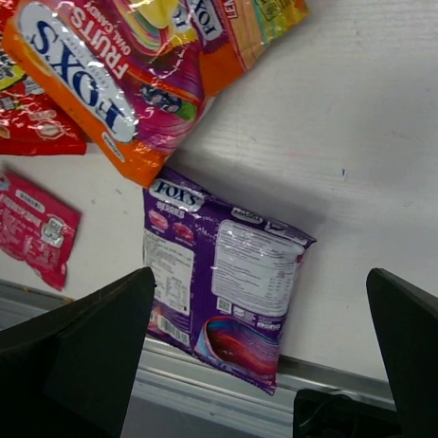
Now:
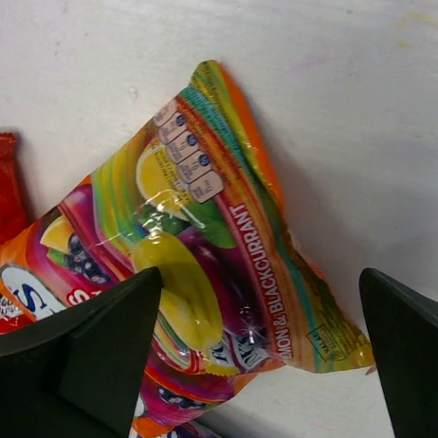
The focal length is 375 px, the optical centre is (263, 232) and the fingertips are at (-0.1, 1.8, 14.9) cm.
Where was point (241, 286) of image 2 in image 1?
out of view
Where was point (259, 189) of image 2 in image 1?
out of view
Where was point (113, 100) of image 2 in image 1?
out of view
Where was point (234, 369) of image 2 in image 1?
[193, 32]
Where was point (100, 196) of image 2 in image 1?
out of view
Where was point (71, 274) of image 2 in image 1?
out of view
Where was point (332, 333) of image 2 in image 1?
out of view
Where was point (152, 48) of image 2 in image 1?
out of view
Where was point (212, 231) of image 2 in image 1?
out of view
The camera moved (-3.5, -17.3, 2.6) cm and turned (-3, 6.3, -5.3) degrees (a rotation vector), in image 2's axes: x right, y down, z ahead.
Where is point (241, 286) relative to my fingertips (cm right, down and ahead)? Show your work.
In image 1: out of view, so can't triangulate
Depth ≈ 14.1 cm
Right of the camera = (x − centre x) × depth ÷ focal length = (241 − 263) × 14.1 ÷ 375 = -0.8 cm
Down from the camera = (y − centre y) × depth ÷ focal length = (286 − 232) × 14.1 ÷ 375 = 2.0 cm
From the fingertips = (right, down, depth) − fingertips = (-0.8, 2.0, 14.1) − (-0.1, 1.8, 14.9) = (-0.7, 0.2, -0.8) cm
Between the fingers? yes
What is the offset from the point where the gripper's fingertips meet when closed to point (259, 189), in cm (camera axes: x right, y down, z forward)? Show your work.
In image 1: out of view, so can't triangulate
Depth ≈ 13.7 cm
Right of the camera = (x − centre x) × depth ÷ focal length = (259 − 263) × 13.7 ÷ 375 = -0.1 cm
Down from the camera = (y − centre y) × depth ÷ focal length = (189 − 232) × 13.7 ÷ 375 = -1.6 cm
From the fingertips = (right, down, depth) − fingertips = (-0.1, -1.6, 13.7) − (-0.1, 1.8, 14.9) = (0.0, -3.4, -1.2) cm
Between the fingers? no
